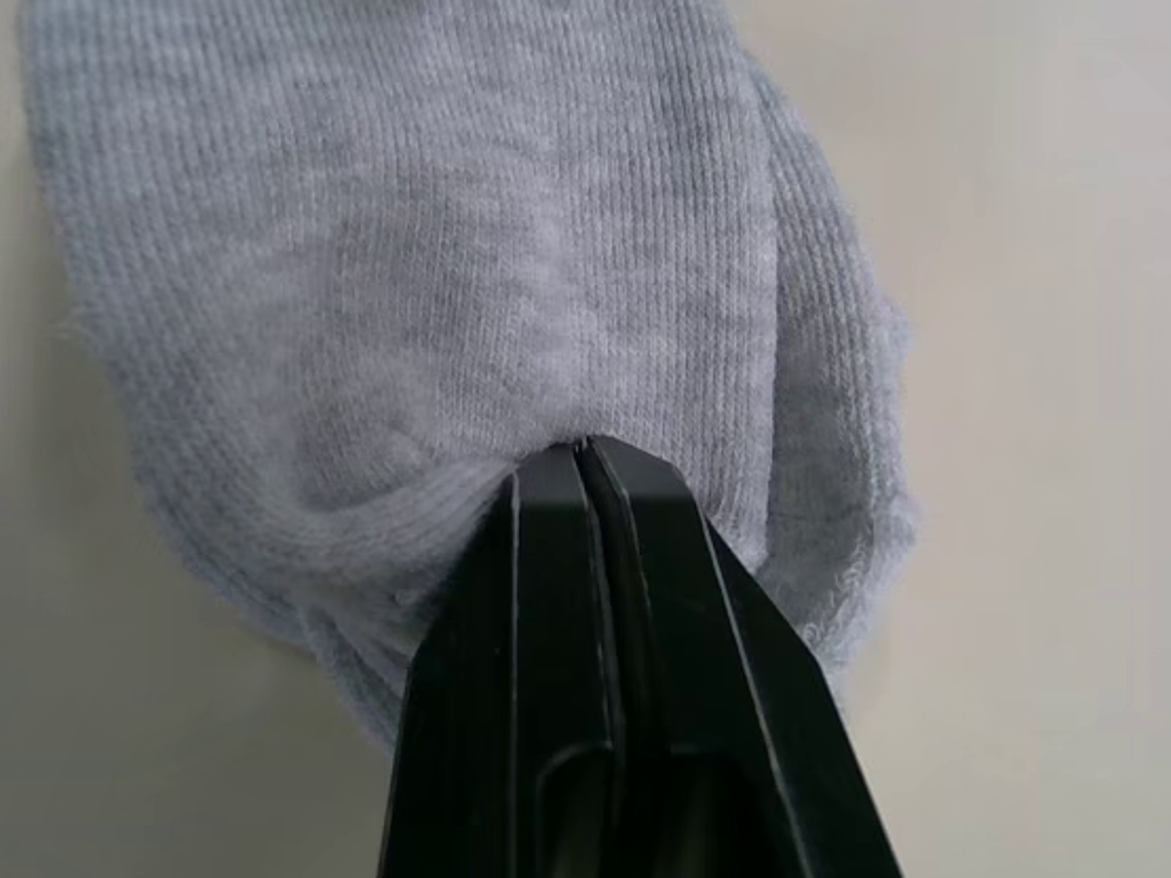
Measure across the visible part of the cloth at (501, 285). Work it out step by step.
Actual size ≈ 9.1 cm
Endpoints: (92, 349), (853, 231)
Size in pixels = √((853 − 92)² + (349 − 231)²) = 770 px
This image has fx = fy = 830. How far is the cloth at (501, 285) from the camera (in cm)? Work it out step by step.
Distance from the camera = focal length × actual size ÷ size in pixels = 830 × 9.1 ÷ 770 = 9.8 cm
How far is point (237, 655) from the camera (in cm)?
7.9
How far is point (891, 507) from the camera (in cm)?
9.8
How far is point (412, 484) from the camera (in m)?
0.08
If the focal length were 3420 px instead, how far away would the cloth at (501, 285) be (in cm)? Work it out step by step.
Distance from the camera = focal length × actual size ÷ size in pixels = 3420 × 9.1 ÷ 770 = 40.4 cm
